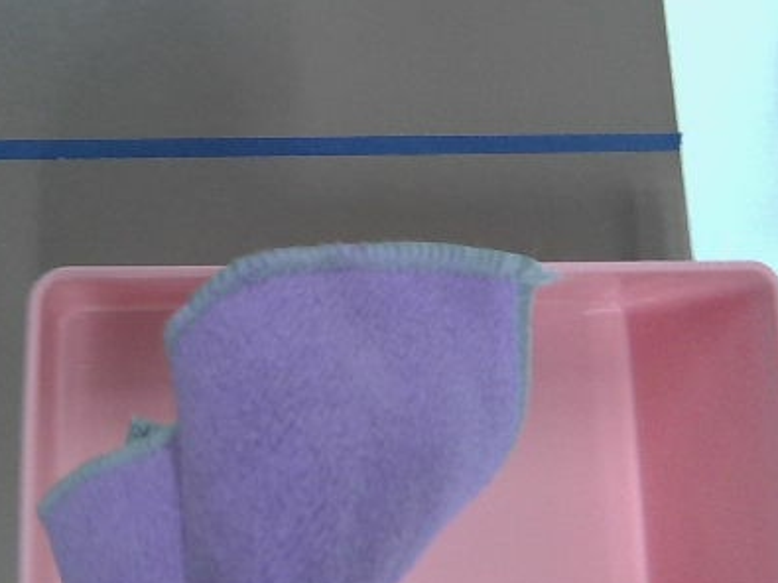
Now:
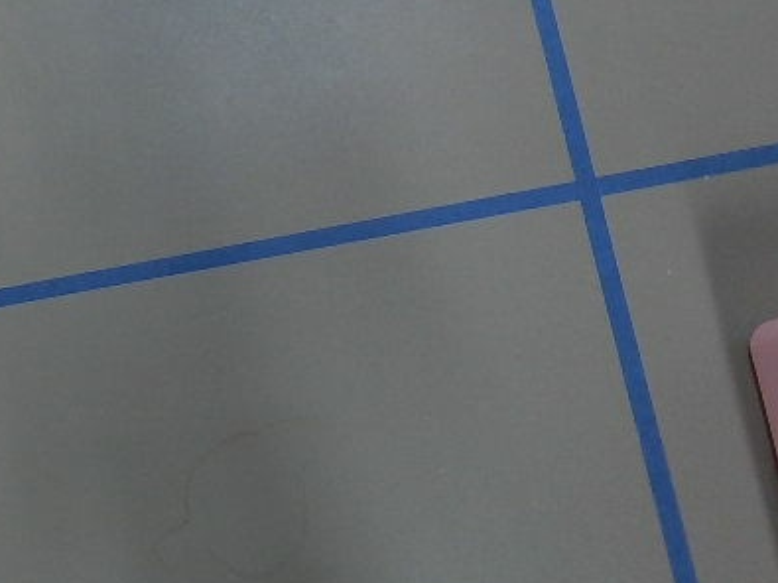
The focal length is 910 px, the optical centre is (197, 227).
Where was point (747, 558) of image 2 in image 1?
[10, 528]
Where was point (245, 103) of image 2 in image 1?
out of view
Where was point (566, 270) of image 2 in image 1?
out of view
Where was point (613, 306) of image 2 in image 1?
out of view
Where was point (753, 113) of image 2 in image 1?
[116, 105]
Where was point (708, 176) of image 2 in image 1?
[61, 158]
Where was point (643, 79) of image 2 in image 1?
[23, 53]
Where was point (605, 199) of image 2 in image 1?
out of view
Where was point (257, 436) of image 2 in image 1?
out of view
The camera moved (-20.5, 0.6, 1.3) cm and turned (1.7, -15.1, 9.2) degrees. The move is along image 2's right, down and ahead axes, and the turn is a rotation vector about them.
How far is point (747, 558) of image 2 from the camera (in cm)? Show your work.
Match in image 1: (10, 528)
Lens distortion: small
With the camera's turn undone = (10, 528) rotated by (-1.7, 15.1, -9.2) degrees = (303, 561)
Disparity in x = 303 - 747 = -444 px
Pixels from centre = 303 - 197 = 106 px
Depth = (focal length * move right - pixels from centre * move ahead) / disparity = (910 * (-20.5) - 106 * 1.3) / (-444) = (-18655 - 137.8) / (-444) = -18792.8 / (-444) = 42.3 cm
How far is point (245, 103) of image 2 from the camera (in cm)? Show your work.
Match in image 1: out of view, so can't triangulate
Depth by eye ~ 49.8 cm
